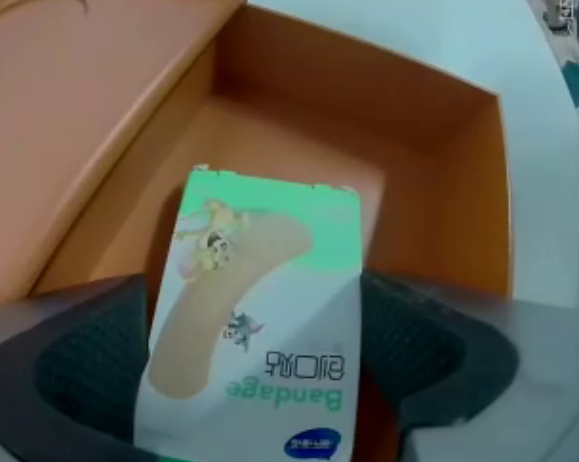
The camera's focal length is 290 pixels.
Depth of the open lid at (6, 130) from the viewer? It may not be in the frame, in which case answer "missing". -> 69mm.
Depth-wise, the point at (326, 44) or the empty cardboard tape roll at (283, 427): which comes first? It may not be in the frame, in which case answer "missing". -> missing
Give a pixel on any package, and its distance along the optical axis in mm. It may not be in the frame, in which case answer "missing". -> (259, 280), 97mm
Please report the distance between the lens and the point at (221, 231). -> The depth is 99mm.
